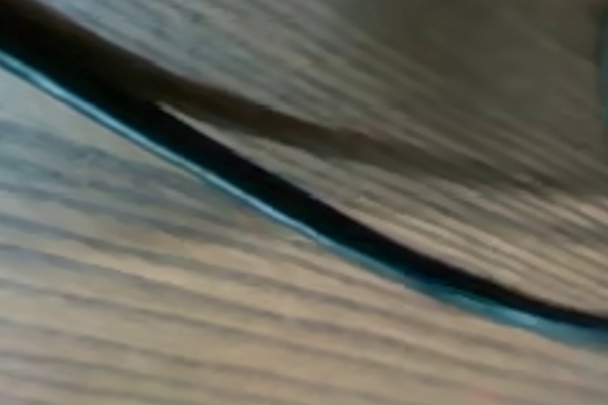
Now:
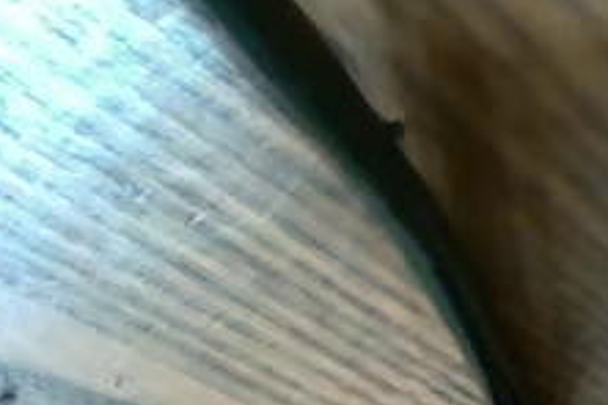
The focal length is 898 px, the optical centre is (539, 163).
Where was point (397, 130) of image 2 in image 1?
moved
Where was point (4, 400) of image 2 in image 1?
out of view
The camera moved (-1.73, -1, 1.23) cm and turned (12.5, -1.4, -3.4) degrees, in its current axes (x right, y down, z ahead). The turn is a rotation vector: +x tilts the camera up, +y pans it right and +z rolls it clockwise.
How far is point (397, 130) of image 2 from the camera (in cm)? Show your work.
In image 1: it moved, so can't triangulate
Depth: about 7.0 cm
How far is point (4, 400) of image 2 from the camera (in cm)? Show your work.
In image 1: out of view, so can't triangulate
Depth: about 8.9 cm
